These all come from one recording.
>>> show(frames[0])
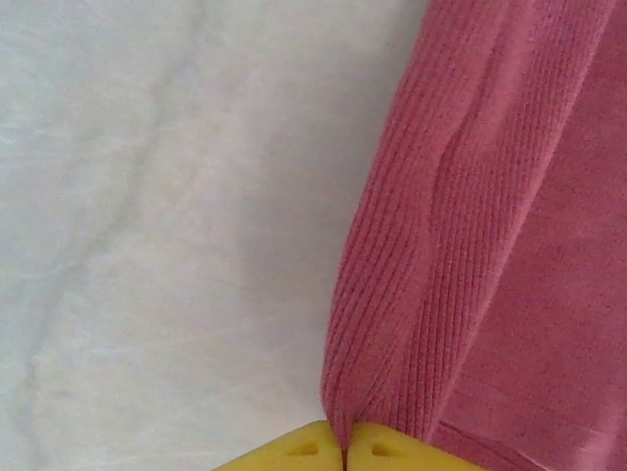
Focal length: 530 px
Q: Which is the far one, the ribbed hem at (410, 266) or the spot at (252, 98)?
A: the spot at (252, 98)
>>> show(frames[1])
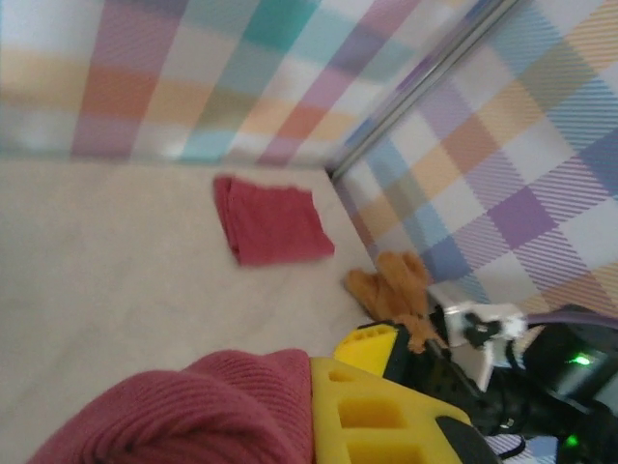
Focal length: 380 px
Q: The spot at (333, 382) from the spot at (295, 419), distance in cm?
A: 1.5 centimeters
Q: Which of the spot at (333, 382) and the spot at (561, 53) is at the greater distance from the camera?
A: the spot at (561, 53)
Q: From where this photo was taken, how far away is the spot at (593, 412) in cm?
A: 29.7 centimeters
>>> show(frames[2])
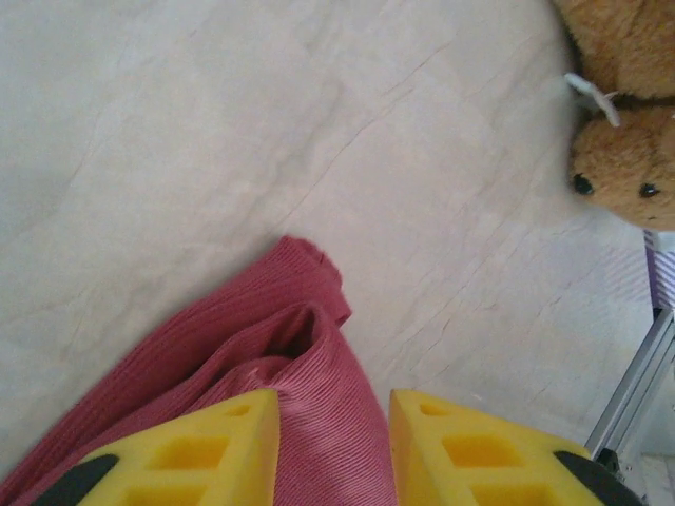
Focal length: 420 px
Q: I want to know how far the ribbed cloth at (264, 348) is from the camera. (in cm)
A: 15.4 centimeters
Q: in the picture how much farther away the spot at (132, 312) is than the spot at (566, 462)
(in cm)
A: 8.4 centimeters
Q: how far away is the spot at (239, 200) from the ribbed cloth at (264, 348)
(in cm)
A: 5.8 centimeters
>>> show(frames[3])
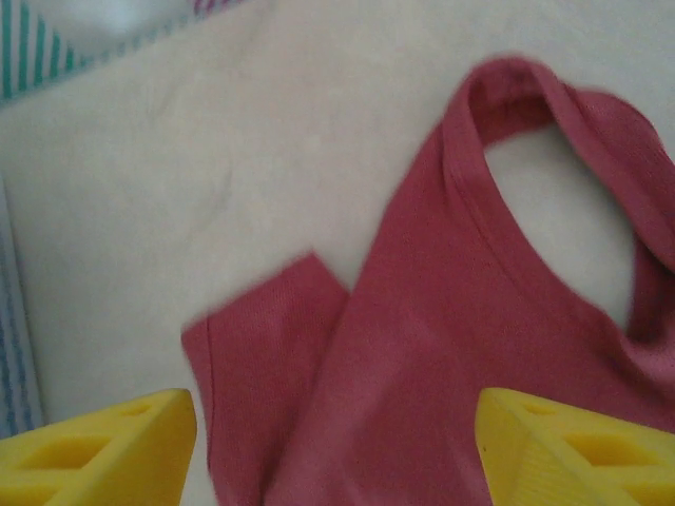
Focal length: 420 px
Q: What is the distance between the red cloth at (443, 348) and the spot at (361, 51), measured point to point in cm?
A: 18.7 centimeters
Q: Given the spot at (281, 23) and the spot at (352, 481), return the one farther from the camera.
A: the spot at (281, 23)
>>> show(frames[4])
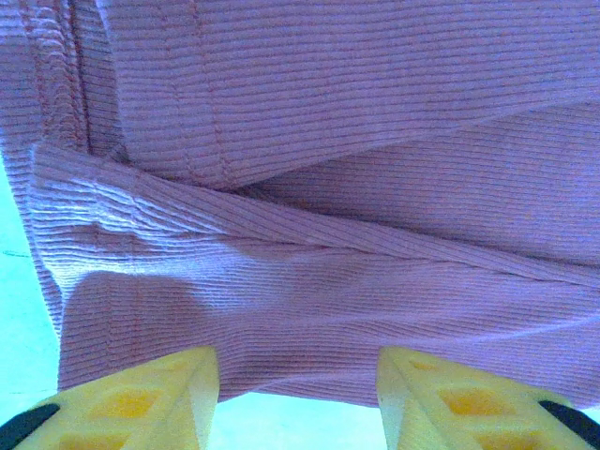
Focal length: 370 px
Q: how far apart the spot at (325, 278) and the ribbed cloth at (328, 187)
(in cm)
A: 2.5 centimeters
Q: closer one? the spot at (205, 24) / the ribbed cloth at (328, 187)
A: the spot at (205, 24)
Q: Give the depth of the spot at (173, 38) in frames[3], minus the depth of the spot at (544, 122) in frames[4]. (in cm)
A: 18.9 centimeters
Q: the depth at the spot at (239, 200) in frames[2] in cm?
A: 16.5 centimeters
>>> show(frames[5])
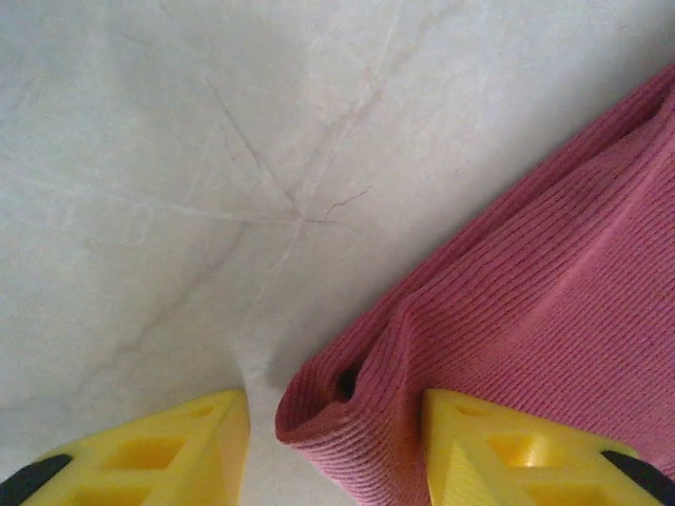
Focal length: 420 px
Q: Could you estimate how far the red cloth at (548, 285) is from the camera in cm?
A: 8.6 centimeters
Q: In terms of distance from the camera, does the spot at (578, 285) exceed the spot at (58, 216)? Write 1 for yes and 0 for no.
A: 1
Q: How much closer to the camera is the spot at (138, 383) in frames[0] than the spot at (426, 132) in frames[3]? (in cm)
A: 8.5 centimeters
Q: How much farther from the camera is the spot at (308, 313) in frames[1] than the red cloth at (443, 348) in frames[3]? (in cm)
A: 46.2 centimeters
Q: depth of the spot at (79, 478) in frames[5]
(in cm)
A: 5.8 centimeters
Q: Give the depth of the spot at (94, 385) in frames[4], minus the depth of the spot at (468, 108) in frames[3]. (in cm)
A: -14.1 centimeters
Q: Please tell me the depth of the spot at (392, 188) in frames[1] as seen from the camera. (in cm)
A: 88.9 centimeters
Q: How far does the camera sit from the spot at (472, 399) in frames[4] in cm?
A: 7.1 centimeters
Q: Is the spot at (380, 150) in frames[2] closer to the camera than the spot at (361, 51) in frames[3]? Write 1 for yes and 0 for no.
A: 1
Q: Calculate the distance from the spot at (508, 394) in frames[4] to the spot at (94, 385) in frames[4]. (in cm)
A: 7.7 centimeters
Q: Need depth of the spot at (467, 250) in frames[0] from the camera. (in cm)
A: 13.0 centimeters
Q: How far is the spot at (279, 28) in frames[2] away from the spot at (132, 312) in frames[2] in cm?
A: 12.5 centimeters
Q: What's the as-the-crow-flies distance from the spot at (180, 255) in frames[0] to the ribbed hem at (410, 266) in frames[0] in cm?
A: 7.1 centimeters
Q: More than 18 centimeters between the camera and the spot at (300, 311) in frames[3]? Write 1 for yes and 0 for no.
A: 1
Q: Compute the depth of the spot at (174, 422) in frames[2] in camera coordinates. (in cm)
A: 7.4 centimeters
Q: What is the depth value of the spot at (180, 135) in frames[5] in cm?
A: 7.0 centimeters
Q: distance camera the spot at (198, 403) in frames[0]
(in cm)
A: 16.0 centimeters
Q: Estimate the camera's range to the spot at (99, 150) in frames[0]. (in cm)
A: 14.3 centimeters
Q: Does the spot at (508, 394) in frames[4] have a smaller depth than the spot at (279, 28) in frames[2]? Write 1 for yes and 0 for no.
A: 1
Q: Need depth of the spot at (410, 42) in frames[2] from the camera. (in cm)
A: 21.1 centimeters
